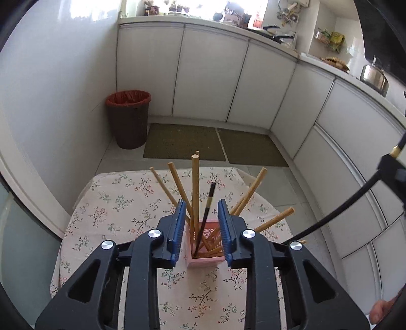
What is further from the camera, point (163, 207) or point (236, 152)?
point (236, 152)

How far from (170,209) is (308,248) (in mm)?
735

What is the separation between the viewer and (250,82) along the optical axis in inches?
36.11

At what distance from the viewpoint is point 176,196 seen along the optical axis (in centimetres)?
39.4

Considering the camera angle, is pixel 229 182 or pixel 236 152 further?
pixel 236 152

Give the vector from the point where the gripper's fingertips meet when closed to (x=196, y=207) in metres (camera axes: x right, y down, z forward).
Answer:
(-0.010, 0.025, 0.088)

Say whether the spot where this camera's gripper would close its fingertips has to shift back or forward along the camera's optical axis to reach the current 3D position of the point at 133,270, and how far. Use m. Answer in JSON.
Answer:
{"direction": "back", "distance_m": 0.078}

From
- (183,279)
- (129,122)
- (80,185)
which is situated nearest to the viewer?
(183,279)

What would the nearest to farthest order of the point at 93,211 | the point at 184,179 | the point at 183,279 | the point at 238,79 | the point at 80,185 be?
the point at 183,279 < the point at 93,211 < the point at 184,179 < the point at 80,185 < the point at 238,79

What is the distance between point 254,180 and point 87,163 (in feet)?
2.454

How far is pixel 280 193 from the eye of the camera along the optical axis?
84.0 centimetres

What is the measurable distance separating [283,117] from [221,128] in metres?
0.503

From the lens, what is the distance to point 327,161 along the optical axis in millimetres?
657

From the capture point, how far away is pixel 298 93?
85.2cm

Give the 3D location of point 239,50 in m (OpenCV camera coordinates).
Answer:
(0.221, -0.708, 0.753)

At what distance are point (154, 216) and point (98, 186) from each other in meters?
0.183

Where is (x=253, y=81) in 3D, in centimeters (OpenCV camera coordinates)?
(33.9, -57.4, 90.9)

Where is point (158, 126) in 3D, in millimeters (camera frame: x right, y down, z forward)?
(-327, -290, 1085)

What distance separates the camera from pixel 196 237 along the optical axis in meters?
0.248

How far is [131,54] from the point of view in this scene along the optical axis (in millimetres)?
688

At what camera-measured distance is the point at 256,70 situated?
85.1cm

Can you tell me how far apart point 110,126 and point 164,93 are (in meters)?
0.409

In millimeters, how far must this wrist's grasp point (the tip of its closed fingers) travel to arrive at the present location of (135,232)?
263

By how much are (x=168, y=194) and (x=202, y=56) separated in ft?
2.908

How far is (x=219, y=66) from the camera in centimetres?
82.7

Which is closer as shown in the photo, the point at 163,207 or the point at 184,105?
the point at 163,207

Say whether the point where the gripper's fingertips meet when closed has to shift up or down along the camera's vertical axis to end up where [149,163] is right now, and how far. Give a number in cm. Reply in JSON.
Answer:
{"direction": "up", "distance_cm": 5.0}
